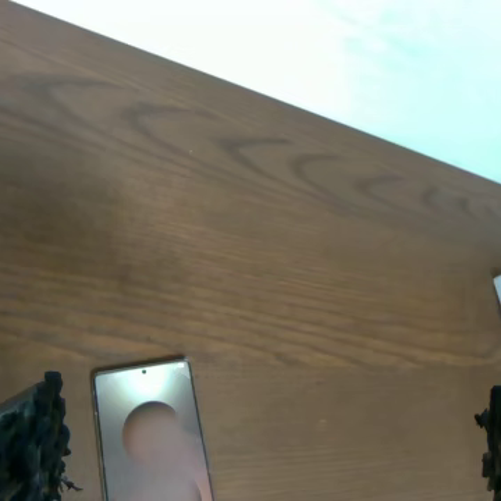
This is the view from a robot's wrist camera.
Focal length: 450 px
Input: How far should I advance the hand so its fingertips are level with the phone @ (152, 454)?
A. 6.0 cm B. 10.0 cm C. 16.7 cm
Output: C
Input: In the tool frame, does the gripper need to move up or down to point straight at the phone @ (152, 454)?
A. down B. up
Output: A
